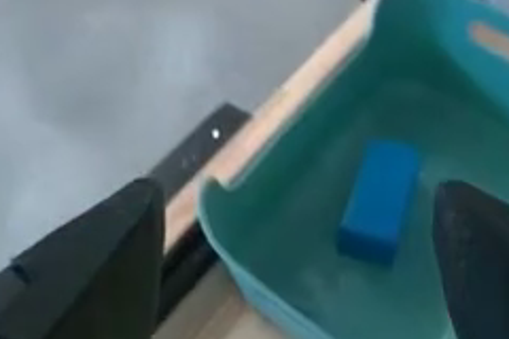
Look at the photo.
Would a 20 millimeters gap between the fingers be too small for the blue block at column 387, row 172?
Yes
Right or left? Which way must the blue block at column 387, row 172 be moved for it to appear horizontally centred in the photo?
Left
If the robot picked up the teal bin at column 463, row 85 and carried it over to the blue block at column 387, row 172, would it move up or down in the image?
Down
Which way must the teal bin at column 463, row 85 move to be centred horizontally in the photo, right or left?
Left
